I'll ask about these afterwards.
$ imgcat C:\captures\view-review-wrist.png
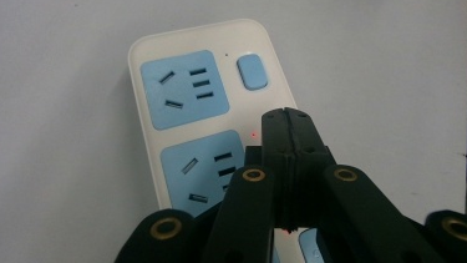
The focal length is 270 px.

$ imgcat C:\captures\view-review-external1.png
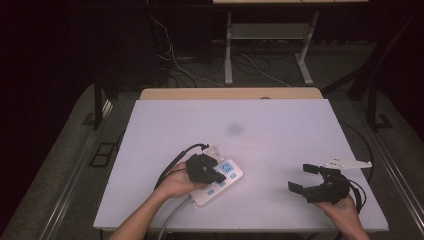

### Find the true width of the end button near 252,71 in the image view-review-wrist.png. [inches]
0.5 inches

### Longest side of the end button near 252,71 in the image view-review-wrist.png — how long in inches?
0.7 inches

